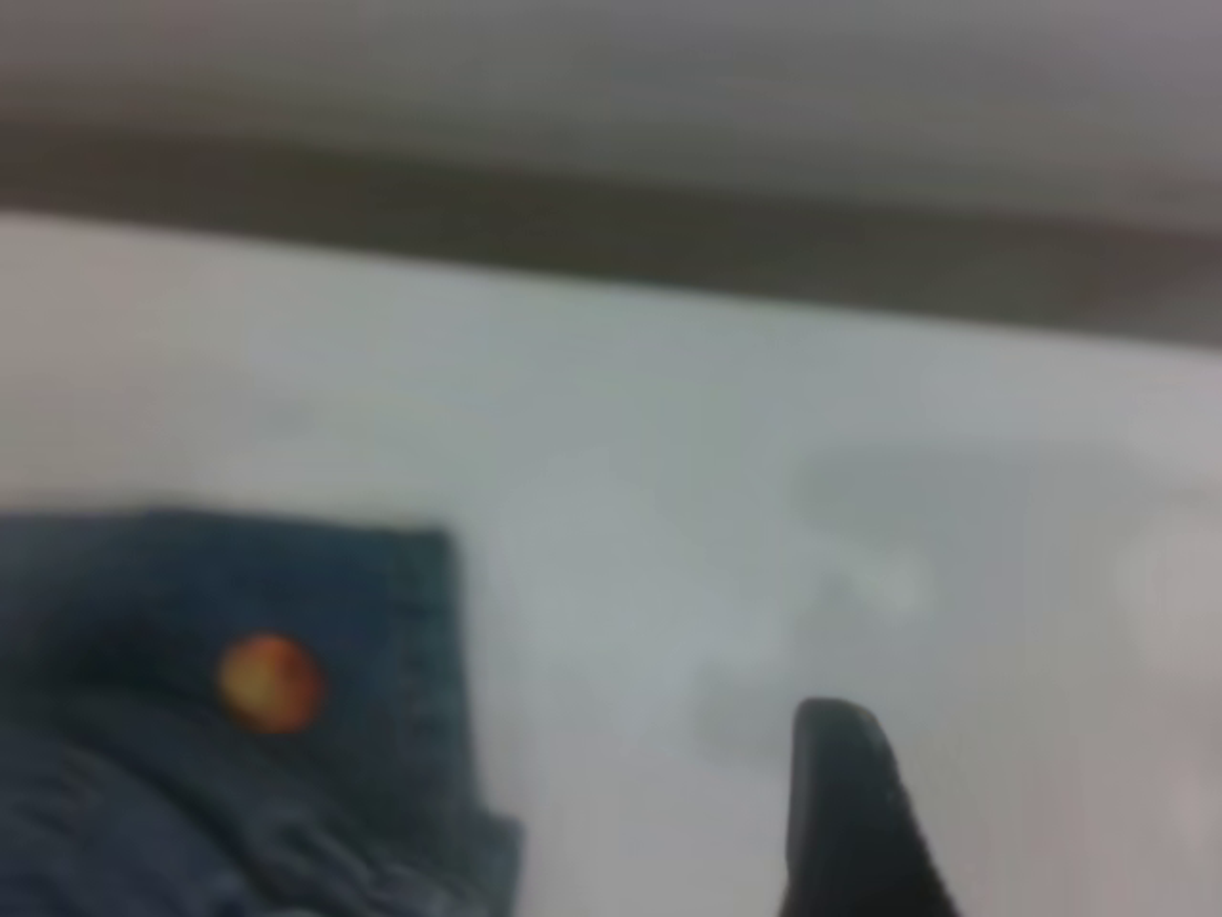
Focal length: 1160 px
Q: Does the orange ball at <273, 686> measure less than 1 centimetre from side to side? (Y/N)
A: N.
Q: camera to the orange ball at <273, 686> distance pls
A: 357 millimetres.
